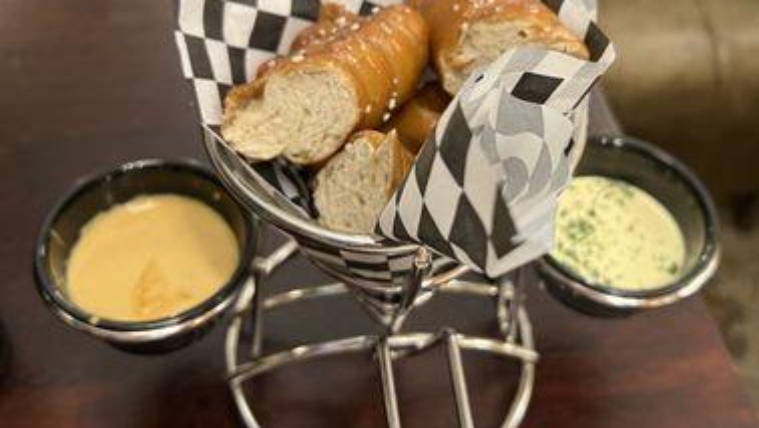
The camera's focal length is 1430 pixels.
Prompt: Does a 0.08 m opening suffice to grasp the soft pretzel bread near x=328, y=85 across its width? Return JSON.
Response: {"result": true}

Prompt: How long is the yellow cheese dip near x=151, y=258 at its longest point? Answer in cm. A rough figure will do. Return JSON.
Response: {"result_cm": 6}

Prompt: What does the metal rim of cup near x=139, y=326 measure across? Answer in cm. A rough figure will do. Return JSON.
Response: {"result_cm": 7}

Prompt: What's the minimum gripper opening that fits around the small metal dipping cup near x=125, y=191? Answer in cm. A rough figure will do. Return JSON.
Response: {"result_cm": 8}

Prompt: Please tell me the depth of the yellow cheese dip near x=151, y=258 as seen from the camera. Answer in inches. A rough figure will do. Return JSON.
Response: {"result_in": 20}

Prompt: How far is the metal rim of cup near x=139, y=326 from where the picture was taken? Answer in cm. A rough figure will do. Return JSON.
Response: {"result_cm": 46}

